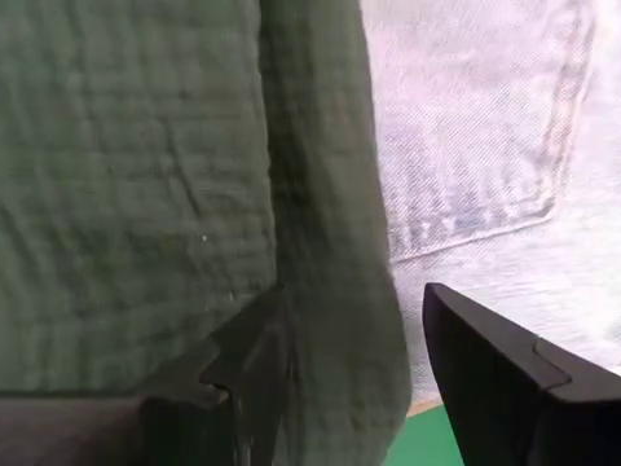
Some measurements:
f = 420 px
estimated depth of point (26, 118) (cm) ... 10.6
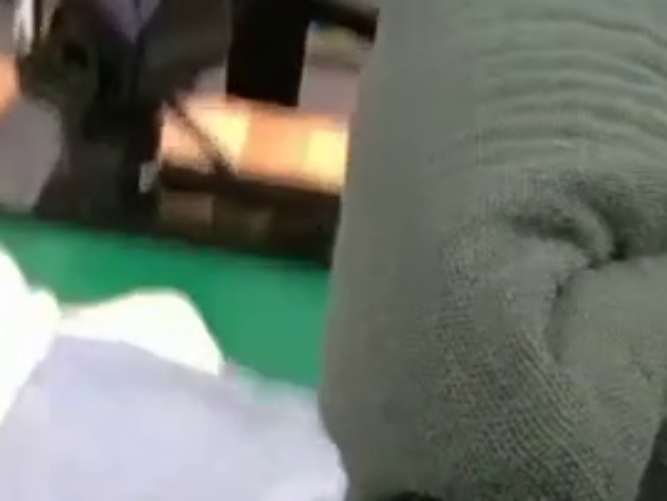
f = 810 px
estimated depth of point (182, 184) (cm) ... 53.8
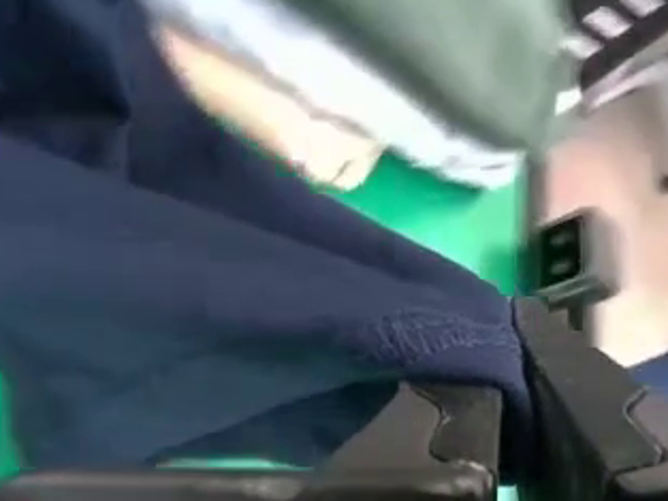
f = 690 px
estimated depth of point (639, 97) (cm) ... 218.4
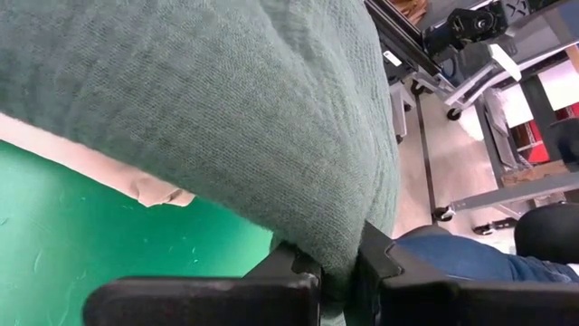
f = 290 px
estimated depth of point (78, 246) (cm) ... 16.9
